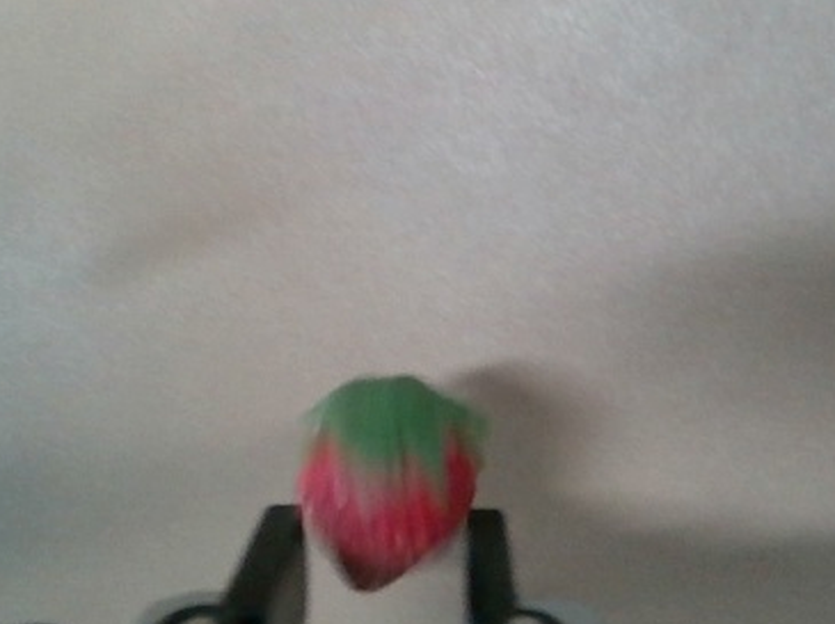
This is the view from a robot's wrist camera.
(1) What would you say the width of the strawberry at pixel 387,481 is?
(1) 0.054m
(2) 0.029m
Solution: (2)
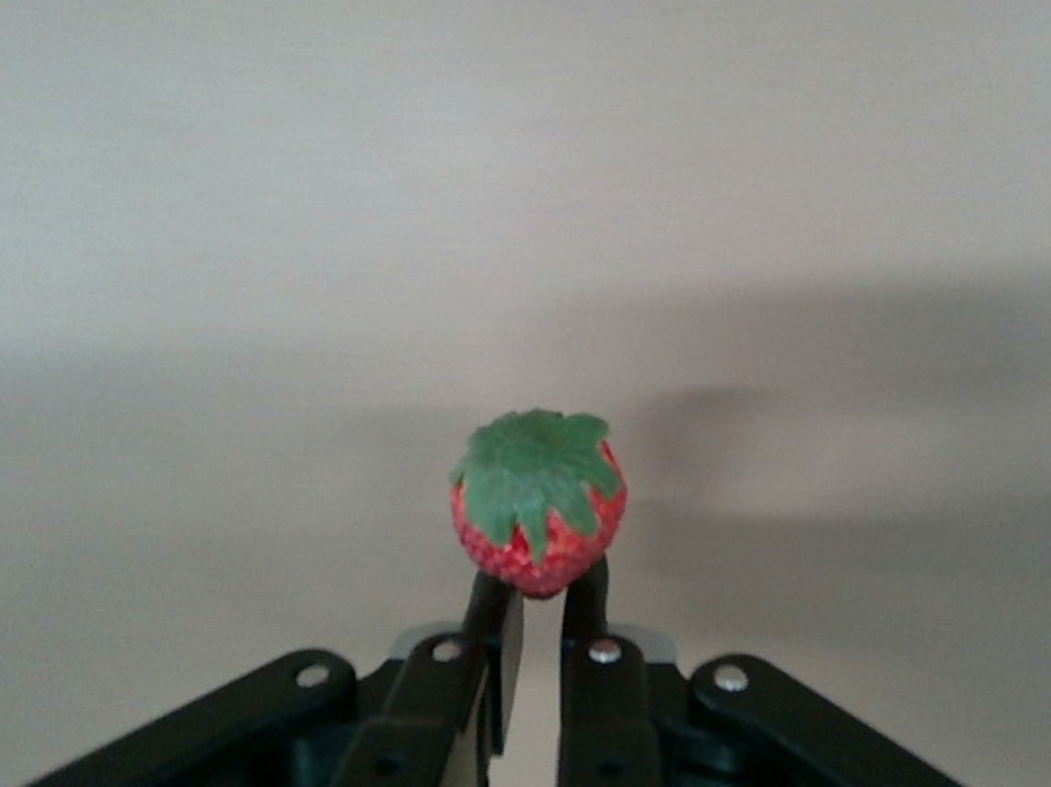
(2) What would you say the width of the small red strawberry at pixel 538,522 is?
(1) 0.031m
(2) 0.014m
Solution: (1)
